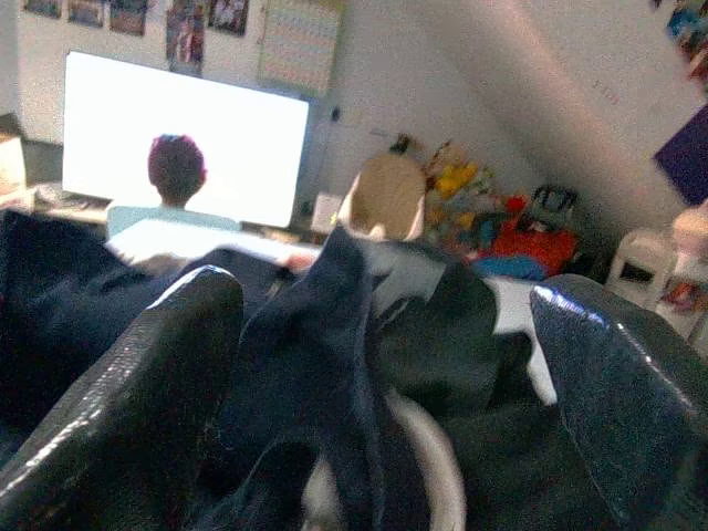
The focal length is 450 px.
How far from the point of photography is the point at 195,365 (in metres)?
0.074

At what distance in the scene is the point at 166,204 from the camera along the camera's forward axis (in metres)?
1.118

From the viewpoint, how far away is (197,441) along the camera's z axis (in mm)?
77

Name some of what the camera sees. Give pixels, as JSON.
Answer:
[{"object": "bright screen", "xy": [210, 117]}]

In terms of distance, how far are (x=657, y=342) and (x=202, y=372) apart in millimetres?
73

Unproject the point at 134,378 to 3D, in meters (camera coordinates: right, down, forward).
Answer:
(-0.030, 0.016, 0.060)

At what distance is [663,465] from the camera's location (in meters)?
0.063

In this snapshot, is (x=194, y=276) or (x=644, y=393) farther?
(x=194, y=276)

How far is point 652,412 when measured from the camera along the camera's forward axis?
0.065 metres

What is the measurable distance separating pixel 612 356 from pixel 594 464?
0.020 meters

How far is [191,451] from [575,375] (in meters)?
0.070

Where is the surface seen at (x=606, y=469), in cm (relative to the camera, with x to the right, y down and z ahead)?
(4.2, 3.4, 7.4)

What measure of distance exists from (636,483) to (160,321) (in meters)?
0.077

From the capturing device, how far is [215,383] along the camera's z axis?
8.4 centimetres

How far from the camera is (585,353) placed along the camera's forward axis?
81mm

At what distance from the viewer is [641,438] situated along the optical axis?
6.7 cm

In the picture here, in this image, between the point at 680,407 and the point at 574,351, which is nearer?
the point at 680,407

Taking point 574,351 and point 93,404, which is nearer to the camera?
point 93,404
